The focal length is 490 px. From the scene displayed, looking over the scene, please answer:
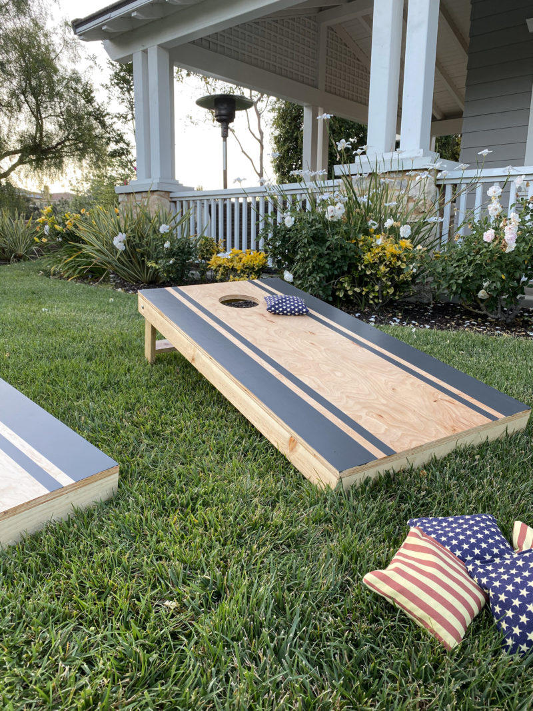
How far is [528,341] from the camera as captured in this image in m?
3.35

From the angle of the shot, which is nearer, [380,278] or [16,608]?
[16,608]

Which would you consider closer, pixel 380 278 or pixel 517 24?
pixel 380 278

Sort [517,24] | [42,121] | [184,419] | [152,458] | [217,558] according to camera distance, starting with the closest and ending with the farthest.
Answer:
[217,558], [152,458], [184,419], [517,24], [42,121]

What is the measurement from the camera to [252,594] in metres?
1.12

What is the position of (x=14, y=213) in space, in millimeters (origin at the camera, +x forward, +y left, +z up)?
(13797, 7062, 3974)

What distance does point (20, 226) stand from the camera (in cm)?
891

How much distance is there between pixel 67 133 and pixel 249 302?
1486 cm

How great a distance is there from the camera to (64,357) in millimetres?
2873

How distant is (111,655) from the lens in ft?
3.22

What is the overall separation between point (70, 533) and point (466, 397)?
1.51m

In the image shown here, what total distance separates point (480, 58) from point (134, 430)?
8.00 metres

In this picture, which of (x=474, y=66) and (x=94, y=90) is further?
(x=94, y=90)

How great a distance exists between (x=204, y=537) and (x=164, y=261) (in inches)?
179

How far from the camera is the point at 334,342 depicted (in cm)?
238

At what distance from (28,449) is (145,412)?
27.4 inches

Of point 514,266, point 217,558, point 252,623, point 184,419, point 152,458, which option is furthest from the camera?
point 514,266

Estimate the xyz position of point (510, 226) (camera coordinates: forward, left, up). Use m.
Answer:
(3.48, -1.72, 0.91)

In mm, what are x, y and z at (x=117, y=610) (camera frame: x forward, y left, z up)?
(1095, 331, -566)

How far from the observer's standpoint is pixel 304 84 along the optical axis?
30.0 feet

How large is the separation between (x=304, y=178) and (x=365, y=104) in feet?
22.2

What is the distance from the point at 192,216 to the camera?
274 inches

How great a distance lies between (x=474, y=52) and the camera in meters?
7.30
